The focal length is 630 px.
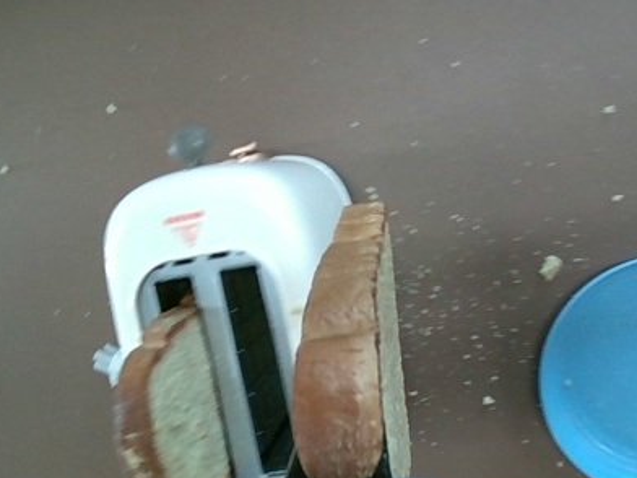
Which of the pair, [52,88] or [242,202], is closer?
[242,202]

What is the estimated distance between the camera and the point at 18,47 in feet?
1.833

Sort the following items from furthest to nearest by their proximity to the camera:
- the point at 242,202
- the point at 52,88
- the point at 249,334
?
the point at 52,88 > the point at 249,334 > the point at 242,202

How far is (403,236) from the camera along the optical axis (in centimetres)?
51.1

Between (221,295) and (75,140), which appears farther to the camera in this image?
(75,140)

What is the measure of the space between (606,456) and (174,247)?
1.222ft

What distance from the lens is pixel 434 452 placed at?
528mm

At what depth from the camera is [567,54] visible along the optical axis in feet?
1.529

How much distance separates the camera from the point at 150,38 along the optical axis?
21.01 inches

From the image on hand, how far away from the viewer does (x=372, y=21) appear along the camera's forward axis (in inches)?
19.45

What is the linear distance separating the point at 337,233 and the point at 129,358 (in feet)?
0.575

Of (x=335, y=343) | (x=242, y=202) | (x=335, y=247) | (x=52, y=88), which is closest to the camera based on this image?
(x=335, y=343)

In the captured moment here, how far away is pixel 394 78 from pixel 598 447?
339 mm

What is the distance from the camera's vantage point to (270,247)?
366mm

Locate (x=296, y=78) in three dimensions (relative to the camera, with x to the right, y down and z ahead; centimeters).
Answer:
(-1.7, -13.0, 51.3)

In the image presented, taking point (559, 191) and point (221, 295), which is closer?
point (221, 295)

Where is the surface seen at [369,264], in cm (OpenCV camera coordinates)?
(1.5, 0.7, 18.5)

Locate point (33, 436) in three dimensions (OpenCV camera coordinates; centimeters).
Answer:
(-25.7, 17.9, 60.5)

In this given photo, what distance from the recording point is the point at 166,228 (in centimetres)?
37.6

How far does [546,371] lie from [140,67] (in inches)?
16.29

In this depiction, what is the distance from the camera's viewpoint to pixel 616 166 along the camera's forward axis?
0.469 m

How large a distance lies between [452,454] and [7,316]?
41.1cm

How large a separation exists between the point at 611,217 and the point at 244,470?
0.327 meters
